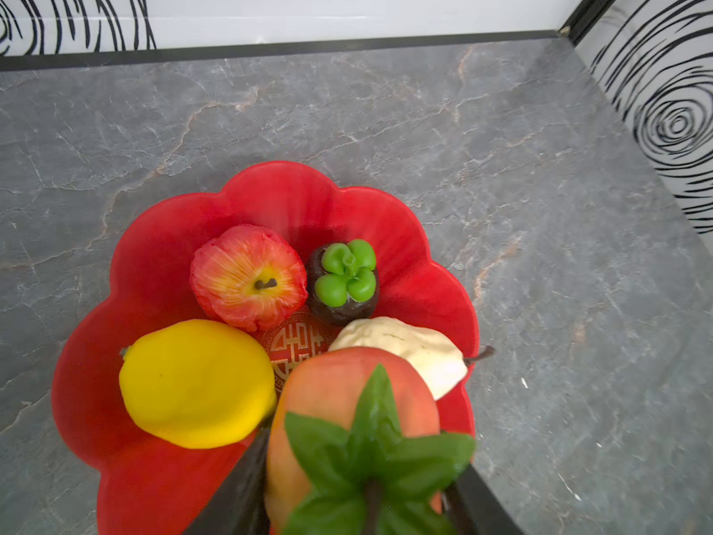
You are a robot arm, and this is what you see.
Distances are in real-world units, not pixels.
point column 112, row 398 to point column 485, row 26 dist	0.588 m
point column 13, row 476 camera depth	0.177 m
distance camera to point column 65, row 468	0.184 m
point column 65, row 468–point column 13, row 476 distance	0.027 m
